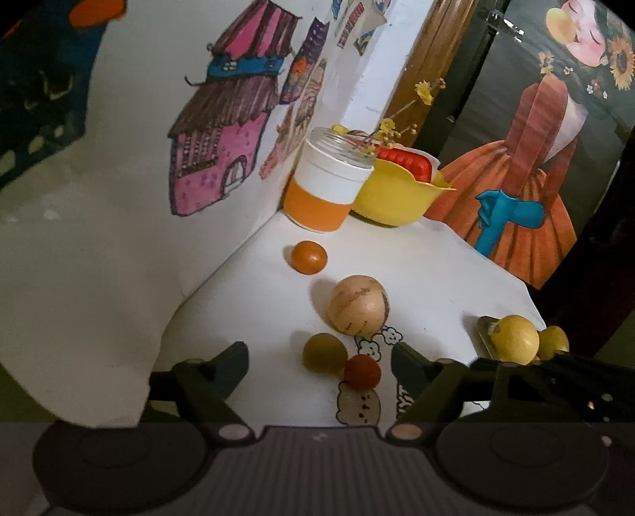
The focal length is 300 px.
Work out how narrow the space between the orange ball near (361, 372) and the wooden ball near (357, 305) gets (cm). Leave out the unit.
2.7
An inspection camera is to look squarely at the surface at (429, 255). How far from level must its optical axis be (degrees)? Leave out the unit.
90
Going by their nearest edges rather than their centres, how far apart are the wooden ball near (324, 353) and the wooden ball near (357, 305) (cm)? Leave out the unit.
2.6
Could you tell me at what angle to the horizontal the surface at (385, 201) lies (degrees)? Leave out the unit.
70
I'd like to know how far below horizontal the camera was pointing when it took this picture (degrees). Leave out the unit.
31
